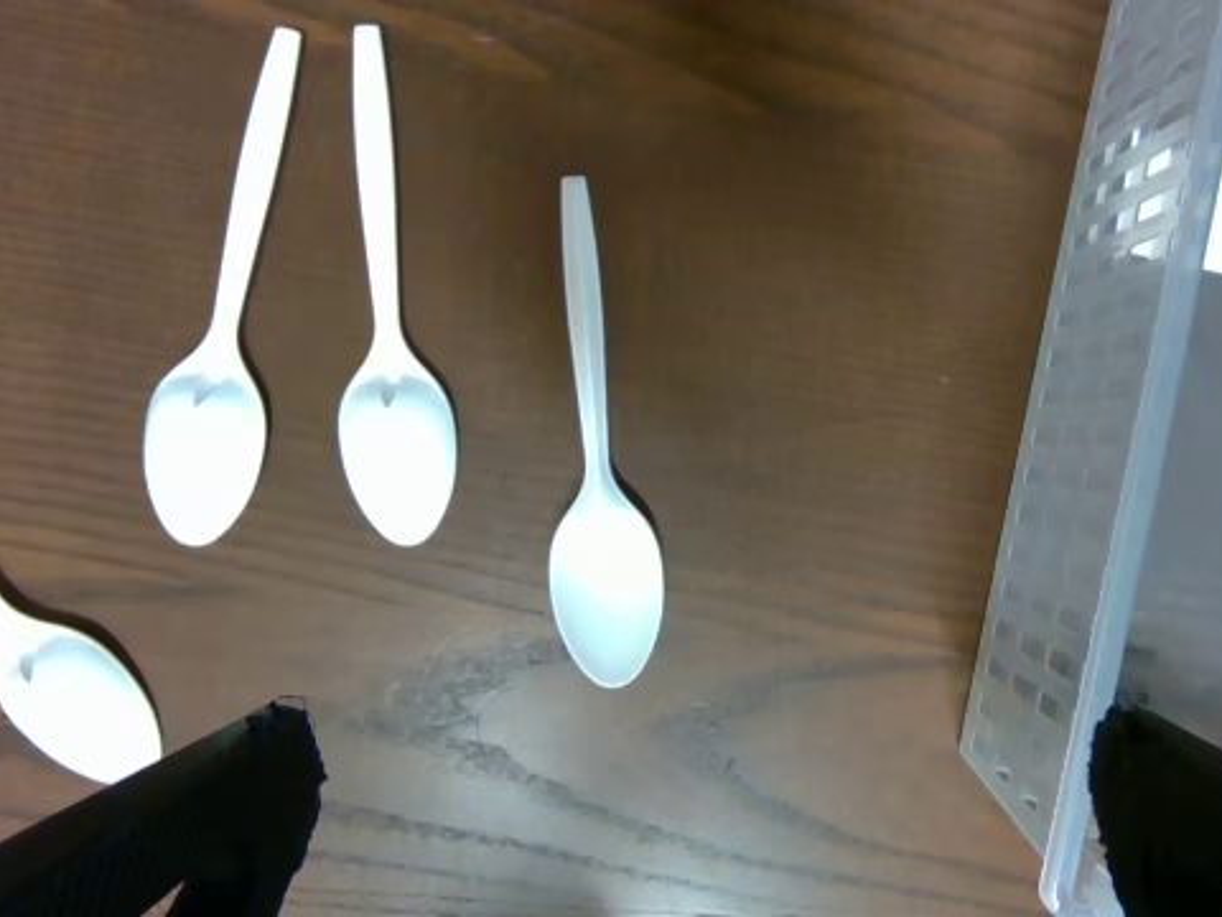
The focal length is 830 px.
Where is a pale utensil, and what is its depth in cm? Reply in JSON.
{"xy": [207, 411], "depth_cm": 26.5}
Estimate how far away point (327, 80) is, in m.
0.268
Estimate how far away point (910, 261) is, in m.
0.291
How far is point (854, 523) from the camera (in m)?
0.293
